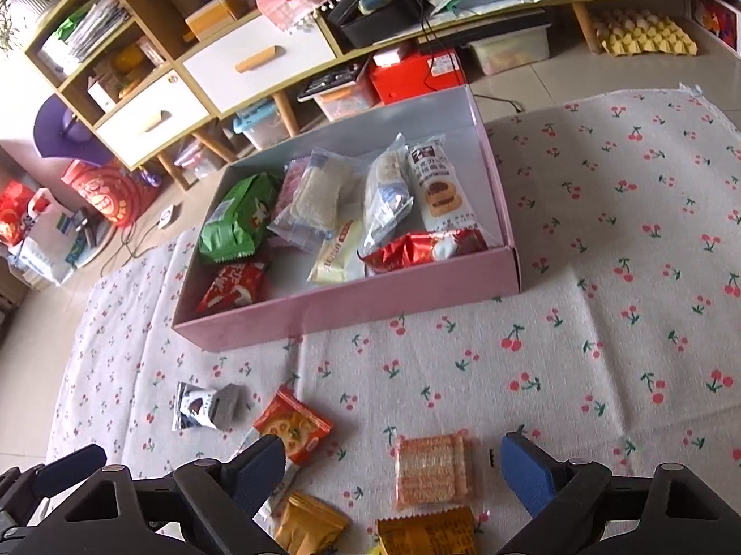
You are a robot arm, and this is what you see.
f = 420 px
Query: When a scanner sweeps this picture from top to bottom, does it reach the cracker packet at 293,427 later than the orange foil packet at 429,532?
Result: no
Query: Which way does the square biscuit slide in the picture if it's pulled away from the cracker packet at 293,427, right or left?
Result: right
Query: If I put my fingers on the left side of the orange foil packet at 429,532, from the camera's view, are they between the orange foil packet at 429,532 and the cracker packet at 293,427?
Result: yes
